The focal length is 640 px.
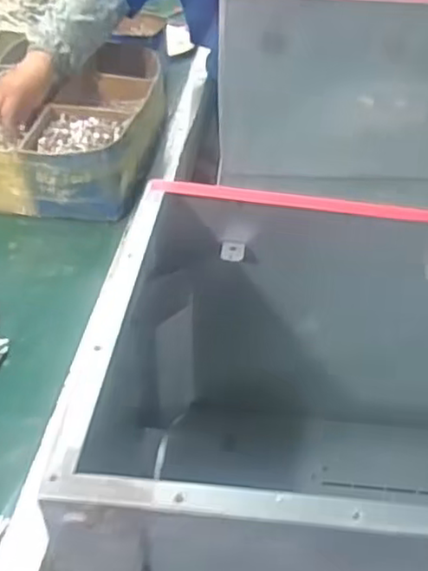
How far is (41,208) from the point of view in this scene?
41.65 inches

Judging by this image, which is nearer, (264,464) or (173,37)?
(264,464)

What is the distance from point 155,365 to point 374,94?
0.672 metres

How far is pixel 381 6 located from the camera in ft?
3.151

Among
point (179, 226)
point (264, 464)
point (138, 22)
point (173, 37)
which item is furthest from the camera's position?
point (173, 37)

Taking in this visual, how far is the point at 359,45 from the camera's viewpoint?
991 millimetres

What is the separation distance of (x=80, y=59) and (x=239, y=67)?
0.275 m

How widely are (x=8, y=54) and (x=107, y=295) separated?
35.15 inches

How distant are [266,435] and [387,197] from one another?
567 mm

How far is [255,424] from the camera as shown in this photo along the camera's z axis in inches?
29.72

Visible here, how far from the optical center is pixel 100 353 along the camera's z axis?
1.374ft

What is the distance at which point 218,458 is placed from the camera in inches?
28.44

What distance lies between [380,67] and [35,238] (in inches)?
23.85

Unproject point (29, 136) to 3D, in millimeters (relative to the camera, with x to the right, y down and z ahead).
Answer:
(-268, -219, 999)

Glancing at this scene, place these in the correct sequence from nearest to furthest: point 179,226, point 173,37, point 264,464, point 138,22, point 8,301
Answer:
point 179,226
point 264,464
point 8,301
point 138,22
point 173,37

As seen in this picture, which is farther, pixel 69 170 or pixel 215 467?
pixel 69 170

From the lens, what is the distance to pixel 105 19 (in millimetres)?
1122

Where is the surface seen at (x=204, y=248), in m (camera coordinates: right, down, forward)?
(-0.008, -0.033, 0.586)

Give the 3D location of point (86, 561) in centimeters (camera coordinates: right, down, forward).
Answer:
(-7.2, 15.7, 37.2)

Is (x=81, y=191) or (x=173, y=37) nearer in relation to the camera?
(x=81, y=191)

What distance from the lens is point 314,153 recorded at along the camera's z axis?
1077 millimetres

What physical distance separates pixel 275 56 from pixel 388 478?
0.647m

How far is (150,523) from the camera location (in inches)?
14.62
